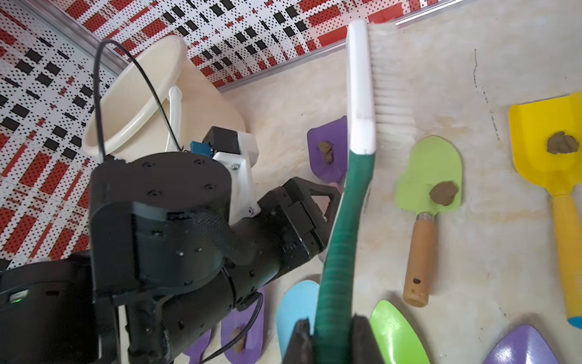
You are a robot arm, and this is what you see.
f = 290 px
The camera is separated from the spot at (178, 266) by 7 in.
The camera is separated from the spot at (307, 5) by 22 in.
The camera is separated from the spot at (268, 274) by 10 in.
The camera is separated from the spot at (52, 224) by 27 in.
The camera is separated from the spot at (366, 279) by 13 in.
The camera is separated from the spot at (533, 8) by 14 in.
